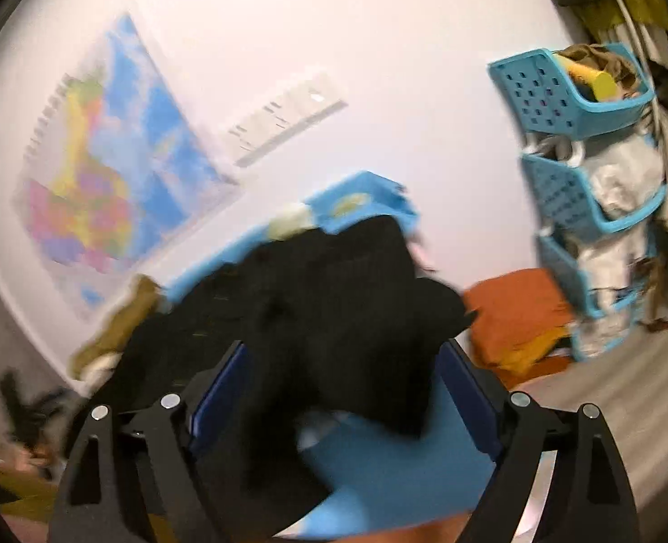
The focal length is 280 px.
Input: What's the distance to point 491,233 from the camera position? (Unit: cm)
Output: Around 62.8 cm.
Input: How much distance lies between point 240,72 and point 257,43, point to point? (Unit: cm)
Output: Roughly 7.1 cm in a straight line.
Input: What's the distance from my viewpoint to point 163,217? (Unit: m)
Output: Approximately 0.571 m.
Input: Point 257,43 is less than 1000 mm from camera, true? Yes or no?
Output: yes
